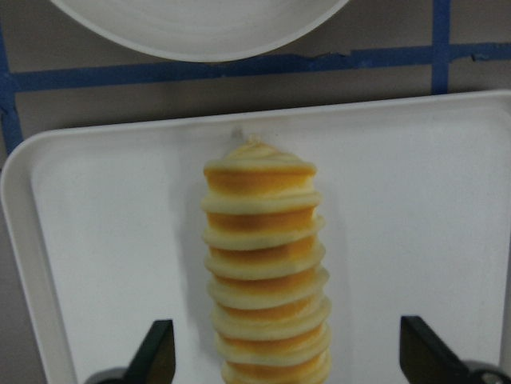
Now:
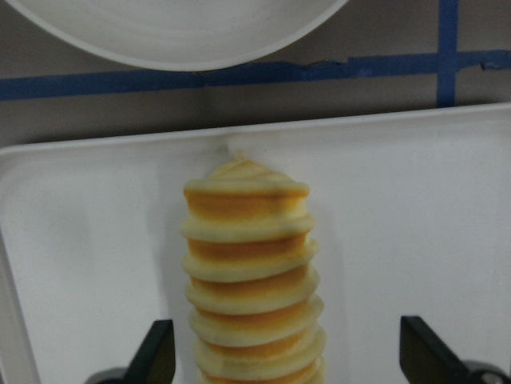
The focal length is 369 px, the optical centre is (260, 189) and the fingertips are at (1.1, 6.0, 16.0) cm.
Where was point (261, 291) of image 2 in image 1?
[274, 258]
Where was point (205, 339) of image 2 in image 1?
[223, 304]
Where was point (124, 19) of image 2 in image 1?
[151, 16]
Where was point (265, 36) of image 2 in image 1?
[276, 31]
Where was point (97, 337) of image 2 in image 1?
[123, 307]
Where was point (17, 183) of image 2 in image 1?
[52, 165]
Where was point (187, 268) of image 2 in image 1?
[206, 239]
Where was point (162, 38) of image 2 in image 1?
[184, 32]
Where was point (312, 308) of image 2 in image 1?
[319, 276]
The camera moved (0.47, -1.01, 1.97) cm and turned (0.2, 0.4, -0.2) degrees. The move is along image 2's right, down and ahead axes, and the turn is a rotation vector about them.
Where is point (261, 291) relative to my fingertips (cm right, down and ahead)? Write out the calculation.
Same point in image 1: (274, 258)
Lens distortion: small
Corrected for the turn = (274, 258) rotated by (-0.2, -0.4, 0.2) degrees = (271, 259)
Parallax in y = 259 - 291 = -32 px
Pixels from centre = 259 - 189 = 70 px
Depth = (focal length * move down - pixels from centre * move ahead) / parallax = (369 * (-1.01) - 70 * 1.97) / (-32) = (-372.69 - 137.9) / (-32) = -510.59 / (-32) = 16.0 cm
Right of the camera = (x - centre x) * depth / focal length = (261 - 260) * 16.0 / 369 = 0.0 cm
Down from the camera = (y - centre y) * depth / focal length = (291 - 189) * 16.0 / 369 = 4.4 cm
Offset = (right, down, depth) - fingertips = (0.0, 4.4, 16.0) - (1.1, 6.0, 16.0) = (-1.1, -1.6, 0.0) cm
Would closing now pinch that exact spot? maybe
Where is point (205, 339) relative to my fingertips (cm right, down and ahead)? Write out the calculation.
Same point in image 1: (223, 304)
Lens distortion: small
Corrected for the turn = (223, 304) rotated by (-0.2, -0.4, 0.2) degrees = (220, 305)
Parallax in y = 305 - 339 = -34 px
Pixels from centre = 305 - 189 = 116 px
Depth = (focal length * move down - pixels from centre * move ahead) / parallax = (369 * (-1.01) - 116 * 1.97) / (-34) = (-372.69 - 228.52) / (-34) = -601.21 / (-34) = 17.7 cm
Right of the camera = (x - centre x) * depth / focal length = (205 - 260) * 17.7 / 369 = -2.6 cm
Down from the camera = (y - centre y) * depth / focal length = (339 - 189) * 17.7 / 369 = 7.2 cm
Offset = (right, down, depth) - fingertips = (-2.6, 7.2, 17.7) - (1.1, 6.0, 16.0) = (-3.7, 1.2, 1.7) cm
Would closing now pinch that exact spot? no
